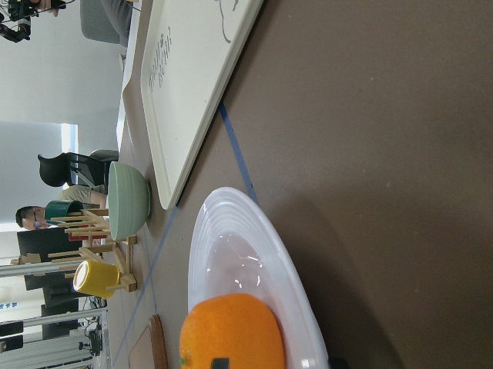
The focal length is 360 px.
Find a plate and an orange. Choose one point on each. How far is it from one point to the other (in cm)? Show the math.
Plate: at (239, 254), depth ≈ 24.6 cm
Orange: at (233, 326), depth ≈ 18.5 cm
Gap in the image plane ≈ 2.6 cm
Depth gap = 24.6 − 18.5 = 6.1 cm
Straight-line distance = √(gap in the image plane² + depth gap²) = √(2.6² + 6.1²) = 6.6 cm
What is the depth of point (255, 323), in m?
0.188
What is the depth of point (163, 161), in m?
0.498
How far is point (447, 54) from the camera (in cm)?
13.3
